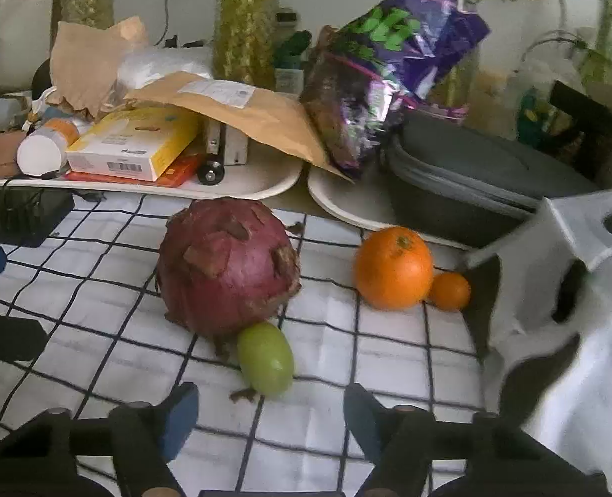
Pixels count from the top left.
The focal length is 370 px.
Q: What's the camera depth reading for the spot at pixel 42,258, in mm?
A: 240 millimeters
Q: How far are the spot at pixel 507,455 and the spot at pixel 507,263 from each other, in mm?
A: 197 millimeters
Q: Please tell me the depth of the spot at pixel 507,455 as seen from the camera. Report lengths in mm.
A: 63 millimeters
